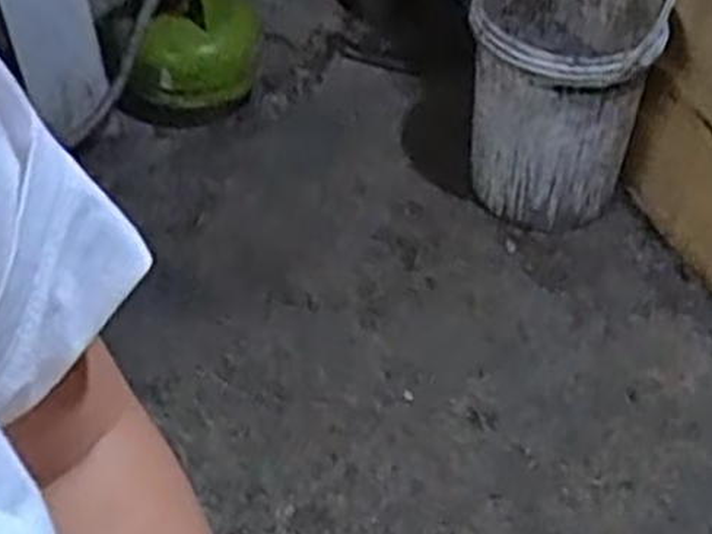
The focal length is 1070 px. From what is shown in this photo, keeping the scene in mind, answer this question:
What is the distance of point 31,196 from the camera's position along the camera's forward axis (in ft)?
1.00

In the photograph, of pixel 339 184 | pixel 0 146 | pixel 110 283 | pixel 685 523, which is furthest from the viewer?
pixel 339 184

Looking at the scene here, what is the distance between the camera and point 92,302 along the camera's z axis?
33.8 centimetres

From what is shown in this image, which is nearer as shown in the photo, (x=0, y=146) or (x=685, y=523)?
(x=0, y=146)

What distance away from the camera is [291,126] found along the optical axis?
6.217ft

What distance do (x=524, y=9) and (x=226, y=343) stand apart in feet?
2.39

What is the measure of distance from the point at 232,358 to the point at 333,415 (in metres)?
0.19

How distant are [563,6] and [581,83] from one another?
235 millimetres

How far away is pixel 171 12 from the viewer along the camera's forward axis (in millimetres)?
1752

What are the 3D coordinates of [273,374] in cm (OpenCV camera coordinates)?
(-12.1, 16.1, 161.9)

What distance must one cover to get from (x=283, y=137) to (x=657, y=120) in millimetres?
630

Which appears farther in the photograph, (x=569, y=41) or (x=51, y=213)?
(x=569, y=41)

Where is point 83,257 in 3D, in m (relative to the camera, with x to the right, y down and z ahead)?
(-0.079, -0.002, 0.330)

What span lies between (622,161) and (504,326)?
0.44 metres

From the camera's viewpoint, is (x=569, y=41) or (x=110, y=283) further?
(x=569, y=41)

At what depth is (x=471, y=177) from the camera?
1816 mm

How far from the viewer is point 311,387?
159.0 centimetres

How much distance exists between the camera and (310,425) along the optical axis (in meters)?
1.55

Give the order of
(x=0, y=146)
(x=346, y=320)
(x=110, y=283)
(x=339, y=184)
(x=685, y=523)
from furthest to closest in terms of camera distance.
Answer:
(x=339, y=184) > (x=346, y=320) > (x=685, y=523) > (x=110, y=283) > (x=0, y=146)

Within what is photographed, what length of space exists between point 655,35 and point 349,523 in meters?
0.83

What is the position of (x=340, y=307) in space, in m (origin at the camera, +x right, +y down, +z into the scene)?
(-0.022, 0.064, 1.701)

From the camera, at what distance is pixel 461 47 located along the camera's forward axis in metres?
1.91

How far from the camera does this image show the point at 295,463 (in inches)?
59.82
